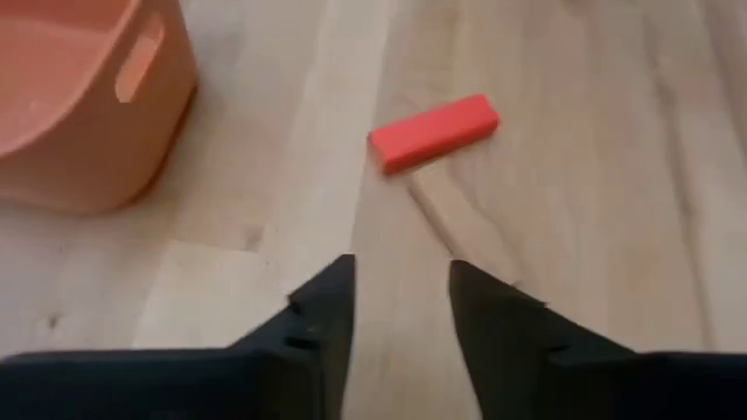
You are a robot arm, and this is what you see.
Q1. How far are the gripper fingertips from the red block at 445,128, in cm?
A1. Roughly 13.7 cm.

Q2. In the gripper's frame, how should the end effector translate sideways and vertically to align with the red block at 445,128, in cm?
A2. Right by 3.0 cm / up by 2.6 cm.

